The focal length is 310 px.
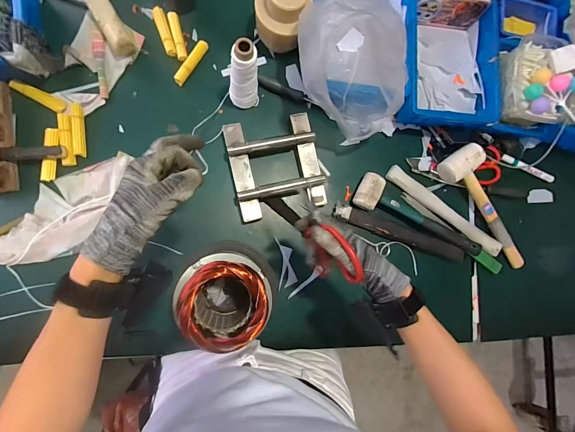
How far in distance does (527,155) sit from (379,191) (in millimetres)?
413

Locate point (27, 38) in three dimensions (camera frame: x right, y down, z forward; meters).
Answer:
(-0.435, -0.296, 0.524)

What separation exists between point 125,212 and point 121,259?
4.6 centimetres

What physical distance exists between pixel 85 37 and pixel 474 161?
814 mm

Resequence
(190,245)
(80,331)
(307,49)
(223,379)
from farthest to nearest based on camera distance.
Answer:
(190,245)
(307,49)
(223,379)
(80,331)

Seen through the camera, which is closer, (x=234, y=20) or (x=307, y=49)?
(x=307, y=49)

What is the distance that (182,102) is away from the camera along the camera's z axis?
0.637m

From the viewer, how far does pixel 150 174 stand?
308mm

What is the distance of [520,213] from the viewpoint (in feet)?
2.354

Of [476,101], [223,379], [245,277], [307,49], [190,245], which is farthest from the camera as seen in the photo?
[476,101]

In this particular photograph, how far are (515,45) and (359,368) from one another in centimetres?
130.9

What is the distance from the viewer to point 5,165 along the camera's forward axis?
55.1 cm

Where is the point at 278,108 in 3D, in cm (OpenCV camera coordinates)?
(-1.9, -23.1, 67.3)

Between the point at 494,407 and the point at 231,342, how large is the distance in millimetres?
334

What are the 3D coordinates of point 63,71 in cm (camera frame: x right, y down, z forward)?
(-43.3, -27.8, 60.5)

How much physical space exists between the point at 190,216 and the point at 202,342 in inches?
10.15

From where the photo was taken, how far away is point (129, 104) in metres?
0.621

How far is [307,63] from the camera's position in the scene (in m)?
0.524

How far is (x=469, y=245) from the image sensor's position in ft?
2.124

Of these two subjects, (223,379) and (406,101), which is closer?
(223,379)

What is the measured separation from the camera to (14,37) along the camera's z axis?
20.27 inches

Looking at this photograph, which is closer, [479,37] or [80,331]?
[80,331]

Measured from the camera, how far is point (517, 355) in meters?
1.525
